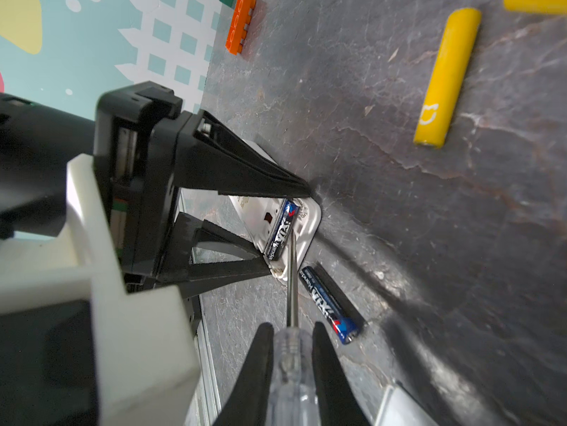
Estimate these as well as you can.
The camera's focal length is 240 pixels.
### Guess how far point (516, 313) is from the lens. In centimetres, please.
6.7 cm from the camera.

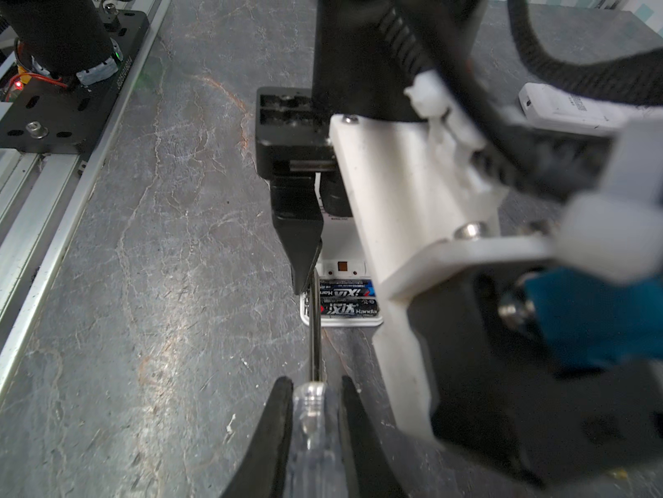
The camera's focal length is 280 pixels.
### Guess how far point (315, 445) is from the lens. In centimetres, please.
6.9 cm from the camera.

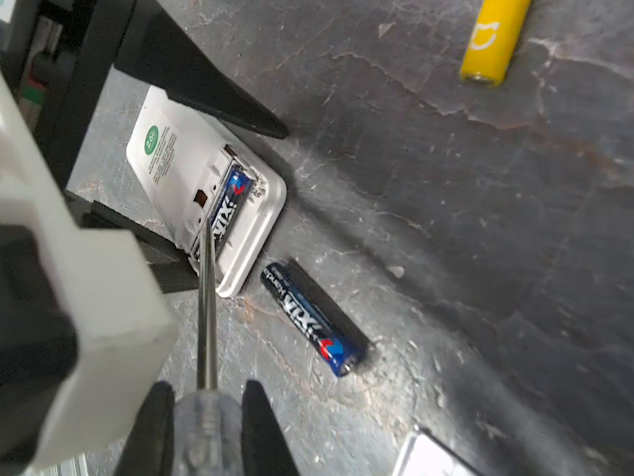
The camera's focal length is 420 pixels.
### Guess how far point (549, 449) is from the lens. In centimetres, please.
11.2 cm from the camera.

